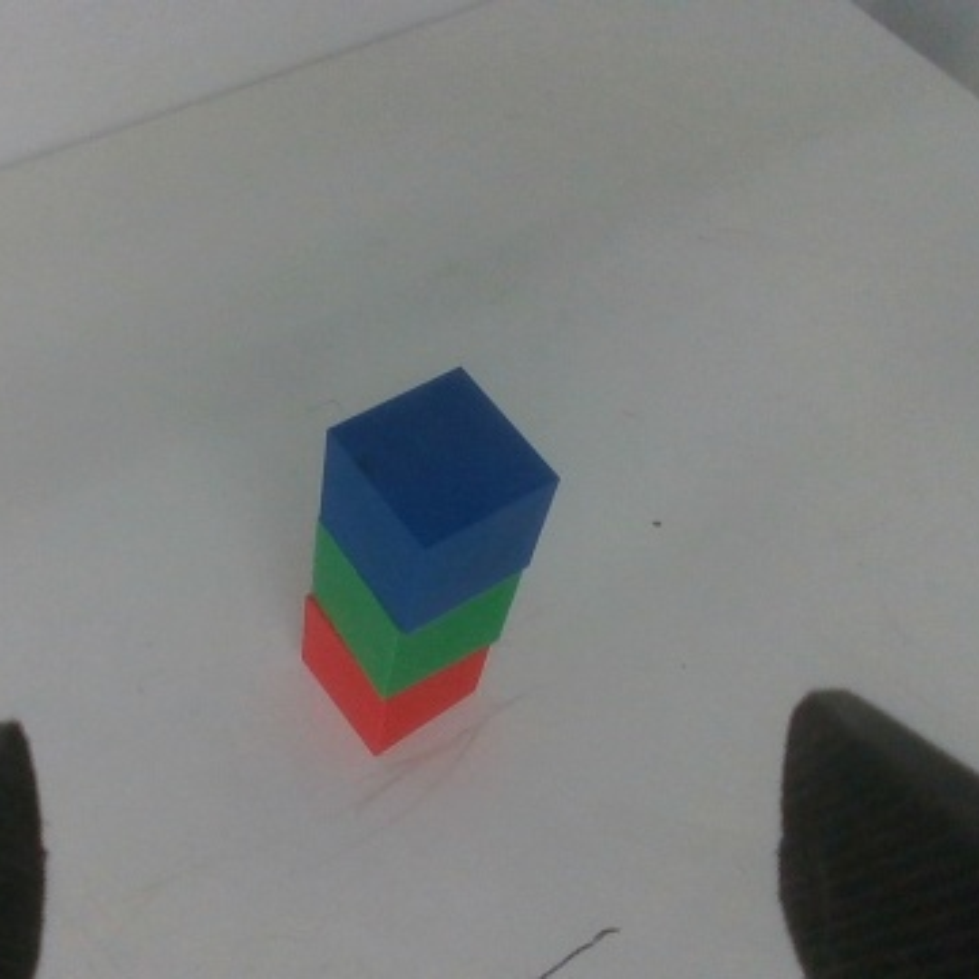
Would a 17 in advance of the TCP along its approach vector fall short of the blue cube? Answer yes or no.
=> No.
